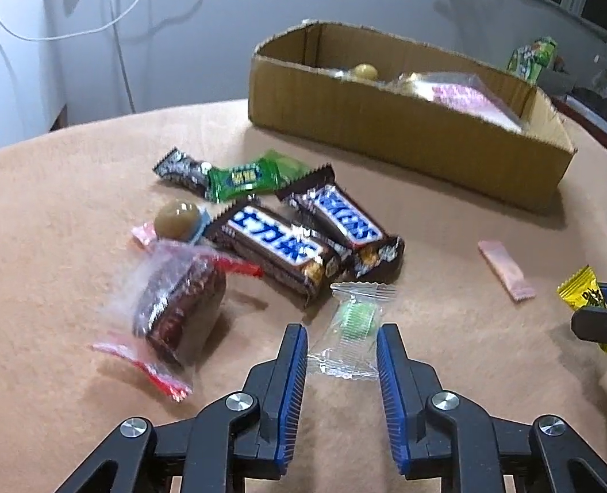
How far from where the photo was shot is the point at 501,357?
0.157 m

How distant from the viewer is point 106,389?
131 mm

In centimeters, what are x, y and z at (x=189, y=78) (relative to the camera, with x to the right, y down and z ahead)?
(-24.0, -33.8, 63.8)

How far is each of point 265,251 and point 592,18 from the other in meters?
2.428

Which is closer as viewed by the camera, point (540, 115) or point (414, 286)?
point (414, 286)

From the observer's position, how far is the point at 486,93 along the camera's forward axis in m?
0.286

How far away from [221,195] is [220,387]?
121mm

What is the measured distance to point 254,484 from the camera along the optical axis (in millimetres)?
114

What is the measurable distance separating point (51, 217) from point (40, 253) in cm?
3.2

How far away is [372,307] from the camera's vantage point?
0.448ft

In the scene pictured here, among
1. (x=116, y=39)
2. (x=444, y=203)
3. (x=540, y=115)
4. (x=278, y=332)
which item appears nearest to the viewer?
(x=278, y=332)

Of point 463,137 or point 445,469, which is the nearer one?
point 445,469

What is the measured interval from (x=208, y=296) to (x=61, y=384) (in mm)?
88

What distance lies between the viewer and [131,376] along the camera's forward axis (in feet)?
0.452

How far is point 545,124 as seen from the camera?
25.9 centimetres

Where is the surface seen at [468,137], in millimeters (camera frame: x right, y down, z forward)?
(111, -75, 213)

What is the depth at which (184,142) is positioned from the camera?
0.847 ft

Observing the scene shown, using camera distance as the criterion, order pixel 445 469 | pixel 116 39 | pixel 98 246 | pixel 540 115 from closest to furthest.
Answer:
pixel 445 469 < pixel 98 246 < pixel 540 115 < pixel 116 39

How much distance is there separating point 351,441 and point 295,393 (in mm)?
59

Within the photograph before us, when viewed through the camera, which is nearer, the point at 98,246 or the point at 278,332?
the point at 278,332

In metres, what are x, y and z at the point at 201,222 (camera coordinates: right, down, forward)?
(-0.057, -0.013, 0.192)

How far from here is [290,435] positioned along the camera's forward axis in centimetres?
7.6

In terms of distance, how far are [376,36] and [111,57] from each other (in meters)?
0.529
